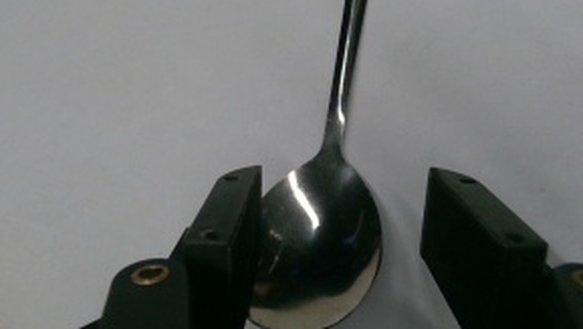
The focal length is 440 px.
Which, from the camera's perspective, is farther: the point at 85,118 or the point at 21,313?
the point at 85,118

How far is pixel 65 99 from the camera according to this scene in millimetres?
153

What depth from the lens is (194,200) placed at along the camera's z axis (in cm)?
12.8

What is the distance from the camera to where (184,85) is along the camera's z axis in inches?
5.71

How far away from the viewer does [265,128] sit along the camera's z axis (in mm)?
133

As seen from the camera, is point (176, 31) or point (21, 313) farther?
point (176, 31)

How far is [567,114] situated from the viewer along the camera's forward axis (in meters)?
0.12

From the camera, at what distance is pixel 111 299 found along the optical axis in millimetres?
60

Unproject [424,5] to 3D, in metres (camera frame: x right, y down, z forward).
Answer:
(0.042, -0.050, 0.138)

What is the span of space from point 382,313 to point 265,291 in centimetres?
3.3

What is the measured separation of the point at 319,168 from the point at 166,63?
74 mm

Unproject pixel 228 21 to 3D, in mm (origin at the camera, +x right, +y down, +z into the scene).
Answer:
(-21, -49, 152)

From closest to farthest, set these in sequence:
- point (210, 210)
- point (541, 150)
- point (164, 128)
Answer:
point (210, 210), point (541, 150), point (164, 128)

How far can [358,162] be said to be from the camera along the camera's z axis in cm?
12.3

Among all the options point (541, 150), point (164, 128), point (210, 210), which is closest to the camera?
point (210, 210)

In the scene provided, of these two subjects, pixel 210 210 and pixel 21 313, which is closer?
pixel 210 210

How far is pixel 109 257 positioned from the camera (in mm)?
127

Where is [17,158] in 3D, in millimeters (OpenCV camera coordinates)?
(-92, -2, 148)

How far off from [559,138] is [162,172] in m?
0.11

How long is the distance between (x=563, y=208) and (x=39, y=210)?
15.0 cm

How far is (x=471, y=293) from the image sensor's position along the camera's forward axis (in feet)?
0.24

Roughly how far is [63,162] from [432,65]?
0.12 metres

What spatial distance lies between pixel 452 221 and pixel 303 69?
7.4 centimetres
